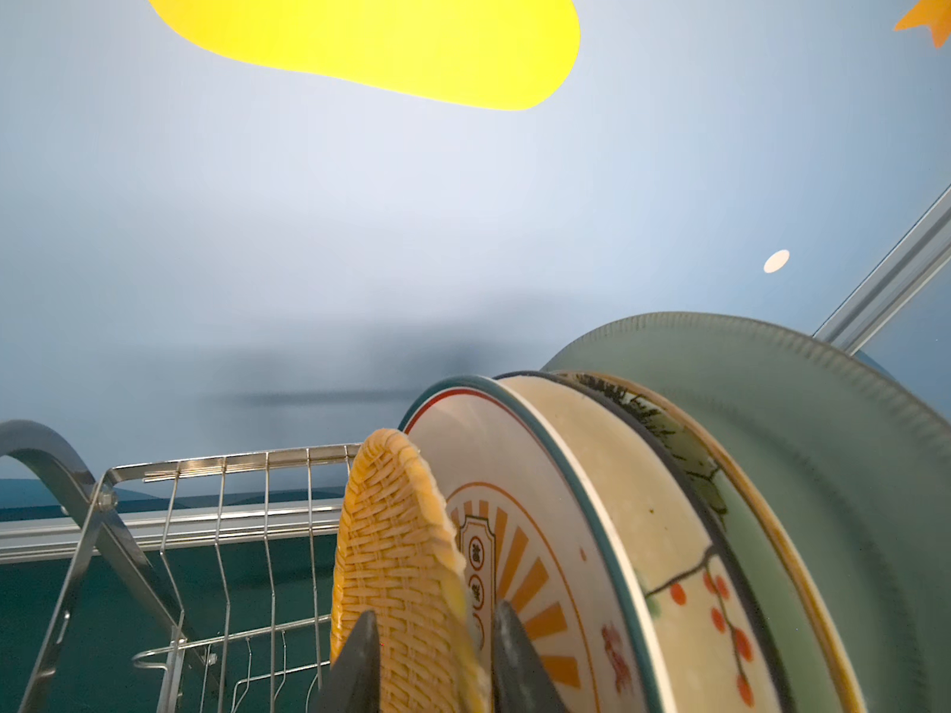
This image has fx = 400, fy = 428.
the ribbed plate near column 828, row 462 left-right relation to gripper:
right
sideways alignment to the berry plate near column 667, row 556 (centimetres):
right 5
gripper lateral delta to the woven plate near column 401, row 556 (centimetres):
left 1
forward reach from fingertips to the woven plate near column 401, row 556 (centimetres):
3
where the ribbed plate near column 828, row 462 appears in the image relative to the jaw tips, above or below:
above
